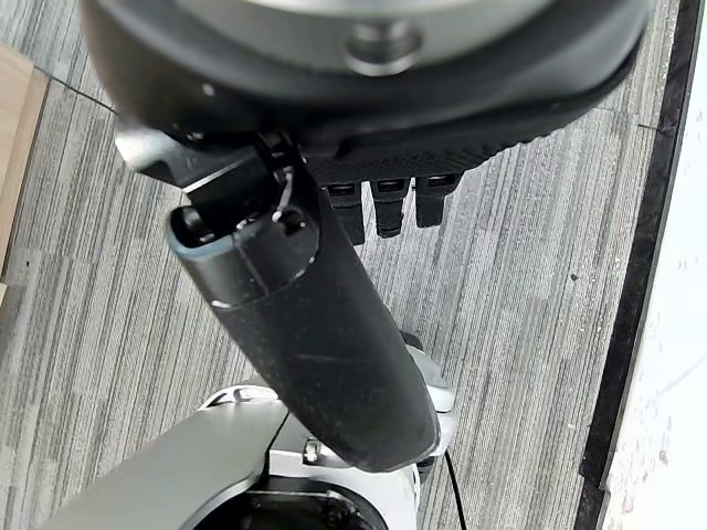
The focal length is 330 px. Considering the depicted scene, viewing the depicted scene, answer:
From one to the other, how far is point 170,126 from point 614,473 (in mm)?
671

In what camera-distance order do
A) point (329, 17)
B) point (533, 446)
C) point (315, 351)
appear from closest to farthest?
point (329, 17) → point (315, 351) → point (533, 446)

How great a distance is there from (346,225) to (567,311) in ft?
1.70

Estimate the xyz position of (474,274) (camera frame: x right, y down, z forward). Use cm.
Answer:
(19.8, -0.3, 54.0)

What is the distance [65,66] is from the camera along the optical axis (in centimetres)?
59.3

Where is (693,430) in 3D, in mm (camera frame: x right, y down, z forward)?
(402, 182, 385)

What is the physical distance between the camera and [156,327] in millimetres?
567

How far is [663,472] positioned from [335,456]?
19.98 inches

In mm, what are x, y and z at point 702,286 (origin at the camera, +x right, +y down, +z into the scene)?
(441, 13, 415)

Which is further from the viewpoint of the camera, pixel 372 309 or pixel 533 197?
pixel 533 197

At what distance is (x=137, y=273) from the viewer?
572 millimetres

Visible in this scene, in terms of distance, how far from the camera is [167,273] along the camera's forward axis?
1.868ft

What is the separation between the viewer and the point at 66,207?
584mm

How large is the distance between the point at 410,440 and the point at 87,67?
812mm

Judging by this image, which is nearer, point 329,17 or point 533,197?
point 329,17

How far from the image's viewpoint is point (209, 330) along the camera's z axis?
0.56 m

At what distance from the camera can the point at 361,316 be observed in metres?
0.07

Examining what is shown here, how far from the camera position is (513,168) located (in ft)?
1.78

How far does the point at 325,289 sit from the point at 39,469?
816 millimetres

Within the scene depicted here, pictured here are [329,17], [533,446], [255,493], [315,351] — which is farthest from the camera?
[533,446]

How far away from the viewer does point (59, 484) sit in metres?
0.57

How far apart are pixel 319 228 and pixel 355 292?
0.02 m

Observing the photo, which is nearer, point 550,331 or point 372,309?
point 372,309
